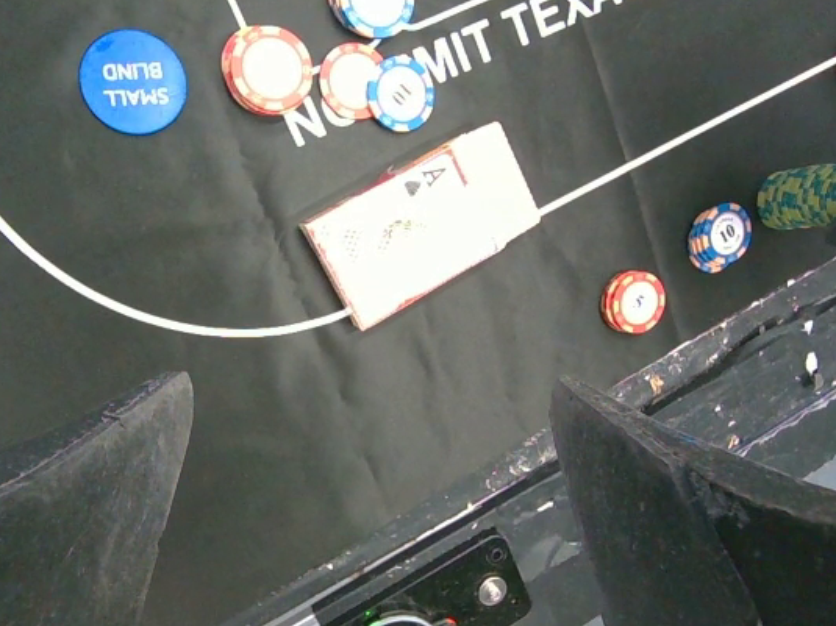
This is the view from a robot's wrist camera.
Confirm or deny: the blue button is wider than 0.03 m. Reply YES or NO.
YES.
